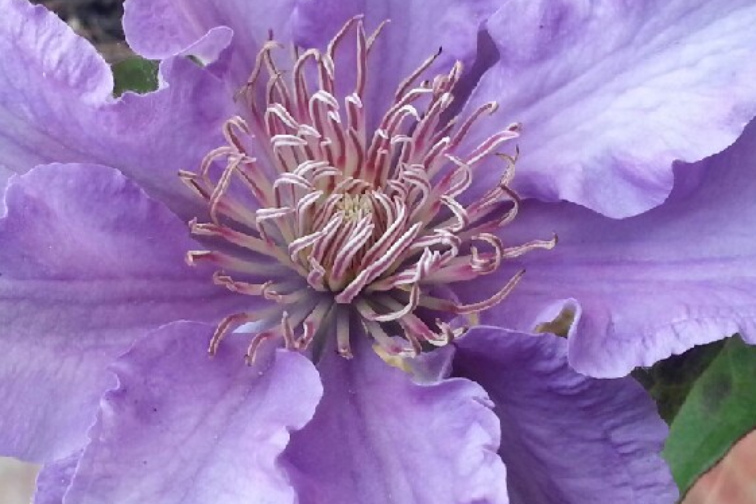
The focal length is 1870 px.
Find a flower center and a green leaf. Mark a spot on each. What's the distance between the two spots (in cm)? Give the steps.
Flower center: pixel (353, 206), depth ≈ 25.6 cm
Green leaf: pixel (735, 400), depth ≈ 28.2 cm
Gap in the image plane ≈ 6.4 cm
Depth gap = 28.2 − 25.6 = 2.6 cm
Straight-line distance = √(gap in the image plane² + depth gap²) = √(6.4² + 2.6²) = 6.9 cm
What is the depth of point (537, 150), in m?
0.244
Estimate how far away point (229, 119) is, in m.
0.247
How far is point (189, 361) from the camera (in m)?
0.236
